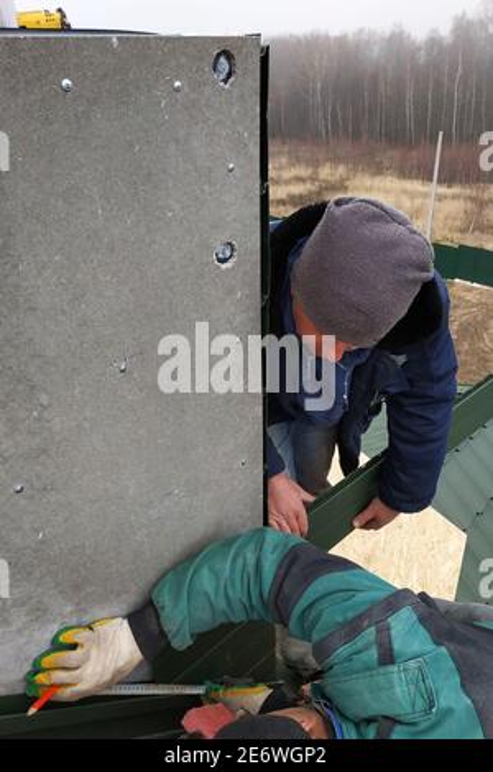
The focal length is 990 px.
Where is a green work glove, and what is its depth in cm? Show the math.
Pixel: (86, 661)
Endpoints: (27, 689), (133, 638)
Size in pixels = sqrt((133 - 27)**2 + (689 - 638)**2) = 118 px
Real size ~ 18.8 cm
Depth = focal length * real size / size in pixels = 990 * 18.8 / 118 = 157.7 cm
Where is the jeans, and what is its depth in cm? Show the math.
Pixel: (306, 452)
Endpoints: (291, 421), (322, 490)
Size in pixels = sqrt((322 - 291)**2 + (490 - 421)**2) = 76 px
Real size ~ 17.2 cm
Depth = focal length * real size / size in pixels = 990 * 17.2 / 76 = 224.1 cm
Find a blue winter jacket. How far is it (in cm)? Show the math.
Pixel: (387, 381)
Endpoints: (301, 211), (433, 496)
Size in pixels = sqrt((433 - 301)**2 + (496 - 211)**2) = 314 px
Real size ~ 63.1 cm
Depth = focal length * real size / size in pixels = 990 * 63.1 / 314 = 198.9 cm
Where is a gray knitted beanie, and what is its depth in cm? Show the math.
Pixel: (360, 270)
Endpoints: (329, 334), (391, 207)
Size in pixels = sqrt((391 - 329)**2 + (334 - 207)**2) = 141 px
Real size ~ 22.7 cm
Depth = focal length * real size / size in pixels = 990 * 22.7 / 141 = 159.4 cm
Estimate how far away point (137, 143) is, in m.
1.315
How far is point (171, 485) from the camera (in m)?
1.561
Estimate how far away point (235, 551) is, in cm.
162.1
